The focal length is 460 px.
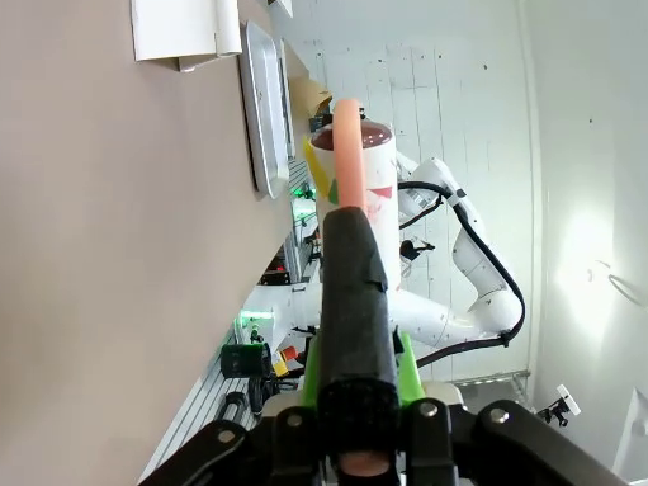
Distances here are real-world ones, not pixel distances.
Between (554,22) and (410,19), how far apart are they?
1.479 metres

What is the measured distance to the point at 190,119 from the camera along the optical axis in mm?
557

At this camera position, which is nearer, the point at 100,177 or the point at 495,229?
the point at 100,177

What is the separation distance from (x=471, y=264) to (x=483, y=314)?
144 millimetres

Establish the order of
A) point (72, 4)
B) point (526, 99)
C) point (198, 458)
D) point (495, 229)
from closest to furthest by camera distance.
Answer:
point (198, 458), point (72, 4), point (526, 99), point (495, 229)

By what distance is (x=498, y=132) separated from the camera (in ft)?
14.015

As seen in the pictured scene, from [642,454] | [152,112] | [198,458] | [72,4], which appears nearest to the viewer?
[198,458]

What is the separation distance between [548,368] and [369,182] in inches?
180.81

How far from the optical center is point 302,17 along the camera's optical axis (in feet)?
14.147

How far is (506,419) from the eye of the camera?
0.096 m

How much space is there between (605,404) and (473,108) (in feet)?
9.808

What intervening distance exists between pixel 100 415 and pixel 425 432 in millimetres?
298

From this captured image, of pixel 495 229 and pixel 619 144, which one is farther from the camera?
pixel 495 229

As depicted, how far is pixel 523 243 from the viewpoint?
449.3cm

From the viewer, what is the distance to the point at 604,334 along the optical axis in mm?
2819

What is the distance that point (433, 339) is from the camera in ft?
3.823

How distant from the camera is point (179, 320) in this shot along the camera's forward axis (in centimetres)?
48.1

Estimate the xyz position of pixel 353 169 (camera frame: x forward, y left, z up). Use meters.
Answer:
(0.177, -0.011, 0.029)

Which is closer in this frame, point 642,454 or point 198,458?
point 198,458

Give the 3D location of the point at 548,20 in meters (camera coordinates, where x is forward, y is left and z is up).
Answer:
(3.314, -1.927, 1.926)

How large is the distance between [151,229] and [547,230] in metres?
4.244

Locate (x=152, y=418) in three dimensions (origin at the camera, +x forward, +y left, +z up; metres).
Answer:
(0.388, 0.161, -0.163)

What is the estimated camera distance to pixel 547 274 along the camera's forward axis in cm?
408.6
